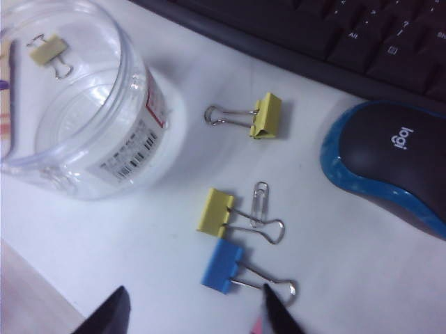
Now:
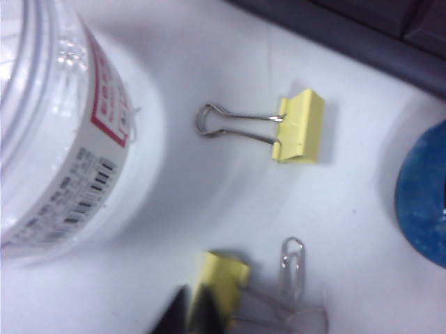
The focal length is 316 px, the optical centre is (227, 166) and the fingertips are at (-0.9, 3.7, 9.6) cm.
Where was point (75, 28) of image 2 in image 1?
[141, 67]
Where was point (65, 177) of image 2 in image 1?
[133, 133]
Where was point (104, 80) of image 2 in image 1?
[152, 89]
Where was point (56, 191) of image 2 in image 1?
[128, 140]
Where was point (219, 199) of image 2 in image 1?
[218, 160]
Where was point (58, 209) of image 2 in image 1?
[128, 151]
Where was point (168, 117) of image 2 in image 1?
[189, 114]
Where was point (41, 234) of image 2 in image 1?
[119, 166]
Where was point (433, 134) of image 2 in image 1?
[343, 114]
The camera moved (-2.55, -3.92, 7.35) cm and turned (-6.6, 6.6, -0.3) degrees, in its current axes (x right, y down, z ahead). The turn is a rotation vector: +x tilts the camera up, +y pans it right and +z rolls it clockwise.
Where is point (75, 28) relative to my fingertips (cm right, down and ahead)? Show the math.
Match in image 1: (141, 67)
Lens distortion: small
Without the rotation = (141, 67) rotated by (6.6, -6.6, 0.3) degrees = (96, 20)
Shift in x = 96 - 75 = 21 px
Pixels from centre = 96 - 227 = -131 px
Depth = (focal length × move right - pixels from centre × move ahead) / shift = (316 × (-2.55) - (-131) × 7.35) / 21 = (-805.8 - (-962.85)) / 21 = 157.05 / 21 = 7.5 cm
Right of the camera = (x - centre x) × depth / focal length = (75 - 227) × 7.5 / 316 = -3.6 cm
Down from the camera = (y - centre y) × depth / focal length = (28 - 166) × 7.5 / 316 = -3.3 cm
From the fingertips = (right, down, depth) - fingertips = (-3.6, -3.3, 7.5) - (-0.9, 3.7, 9.6) = (-2.7, -7.0, -2.1) cm
Is that point where the fingertips would close? no
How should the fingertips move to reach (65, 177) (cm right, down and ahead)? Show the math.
Match in image 1: (133, 133)
Lens distortion: small
Without the rotation = (133, 133) rotated by (6.6, -6.6, 0.3) degrees = (90, 93)
Shift in y = 93 - 177 = -84 px
Pixels from centre = 93 - 166 = -73 px
Depth = (focal length × move down - pixels from centre × move ahead) / shift = (316 × (-3.92) - (-73) × 7.35) / (-84) = (-1238.72 - (-536.55)) / (-84) = -702.17 / (-84) = 8.4 cm
Right of the camera = (x - centre x) × depth / focal length = (65 - 227) × 8.4 / 316 = -4.3 cm
Down from the camera = (y - centre y) × depth / focal length = (177 - 166) × 8.4 / 316 = 0.3 cm
From the fingertips = (right, down, depth) - fingertips = (-4.3, 0.3, 8.4) - (-0.9, 3.7, 9.6) = (-3.4, -3.4, -1.2) cm
Is that point where the fingertips would close? no
